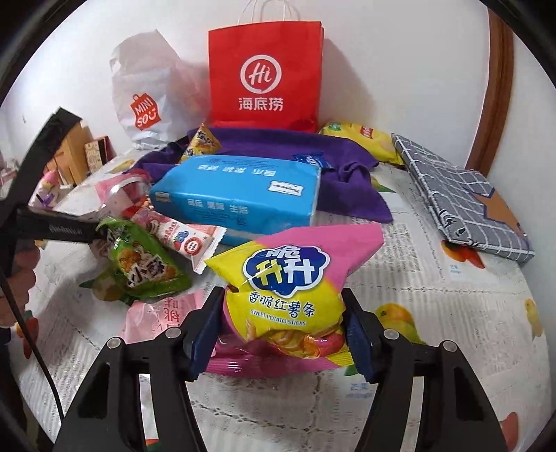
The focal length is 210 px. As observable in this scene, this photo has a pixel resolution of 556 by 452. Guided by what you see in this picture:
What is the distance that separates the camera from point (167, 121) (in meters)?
0.379

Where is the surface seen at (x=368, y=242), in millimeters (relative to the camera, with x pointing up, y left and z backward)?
(-2, -40, -95)

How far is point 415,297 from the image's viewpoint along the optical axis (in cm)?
15.8

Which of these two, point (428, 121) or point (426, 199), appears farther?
point (428, 121)

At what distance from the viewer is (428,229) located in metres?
0.225

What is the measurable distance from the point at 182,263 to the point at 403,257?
0.696ft

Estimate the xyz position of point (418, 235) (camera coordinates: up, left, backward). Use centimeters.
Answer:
(0.2, -16.1, -21.8)

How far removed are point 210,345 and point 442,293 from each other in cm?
20.0

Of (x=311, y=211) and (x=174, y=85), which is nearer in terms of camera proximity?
(x=311, y=211)

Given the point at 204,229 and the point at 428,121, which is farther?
the point at 428,121

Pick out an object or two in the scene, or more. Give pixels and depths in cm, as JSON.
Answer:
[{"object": "folded grey checked cloth", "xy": [462, 195], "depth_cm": 28.4}, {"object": "red paper bag", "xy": [264, 77], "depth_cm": 32.4}, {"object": "blue tissue pack", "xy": [236, 195], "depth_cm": 16.2}, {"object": "white plastic bag", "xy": [146, 104], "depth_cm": 34.7}]

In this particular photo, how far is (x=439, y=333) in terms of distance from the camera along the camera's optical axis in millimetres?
129

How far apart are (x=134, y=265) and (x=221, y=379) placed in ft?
0.320

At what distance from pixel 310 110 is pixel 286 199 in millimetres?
289

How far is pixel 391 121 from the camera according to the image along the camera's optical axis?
416mm

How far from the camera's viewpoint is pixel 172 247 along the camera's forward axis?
15.0cm

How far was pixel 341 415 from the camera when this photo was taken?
91 millimetres

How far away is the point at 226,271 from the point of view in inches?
3.86
